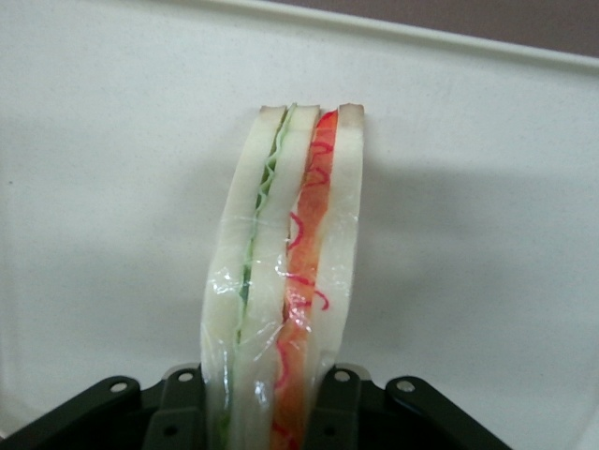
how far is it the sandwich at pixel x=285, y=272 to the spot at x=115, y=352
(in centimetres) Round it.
16
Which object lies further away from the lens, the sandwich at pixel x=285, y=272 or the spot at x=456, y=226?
spot at x=456, y=226
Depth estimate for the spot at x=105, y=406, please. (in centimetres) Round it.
10
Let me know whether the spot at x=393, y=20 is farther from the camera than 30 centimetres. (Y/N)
N.
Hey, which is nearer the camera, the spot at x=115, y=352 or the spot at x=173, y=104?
spot at x=173, y=104
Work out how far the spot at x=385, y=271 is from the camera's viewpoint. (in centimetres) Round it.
19
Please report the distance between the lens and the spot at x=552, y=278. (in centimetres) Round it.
19
